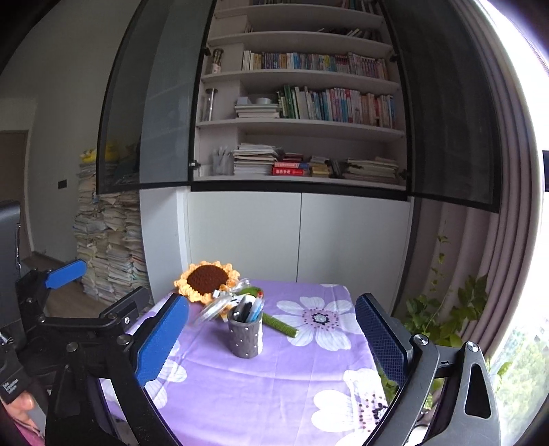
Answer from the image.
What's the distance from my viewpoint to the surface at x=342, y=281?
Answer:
approx. 93.0 centimeters
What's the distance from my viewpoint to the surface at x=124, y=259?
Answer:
approx. 106.7 centimeters
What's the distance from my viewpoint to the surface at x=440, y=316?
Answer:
approx. 56.5 centimeters
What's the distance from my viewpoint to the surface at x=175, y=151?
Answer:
approx. 76.7 centimeters
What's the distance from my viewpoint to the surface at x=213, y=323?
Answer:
approx. 48.9 centimeters
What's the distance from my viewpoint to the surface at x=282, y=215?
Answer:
approx. 88.4 centimeters
